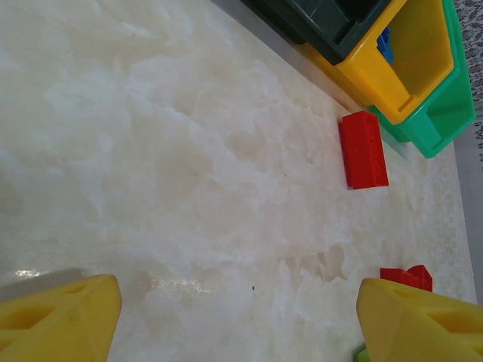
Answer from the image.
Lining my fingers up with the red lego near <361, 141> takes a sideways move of 101 mm to the right.
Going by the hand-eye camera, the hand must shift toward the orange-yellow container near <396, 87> up.
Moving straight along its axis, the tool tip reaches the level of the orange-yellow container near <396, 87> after 198 mm.
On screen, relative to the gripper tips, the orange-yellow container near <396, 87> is higher.
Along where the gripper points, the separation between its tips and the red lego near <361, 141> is 167 mm.
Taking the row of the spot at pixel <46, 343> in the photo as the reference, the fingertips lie above it.
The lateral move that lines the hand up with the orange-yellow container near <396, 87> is 137 mm to the right.
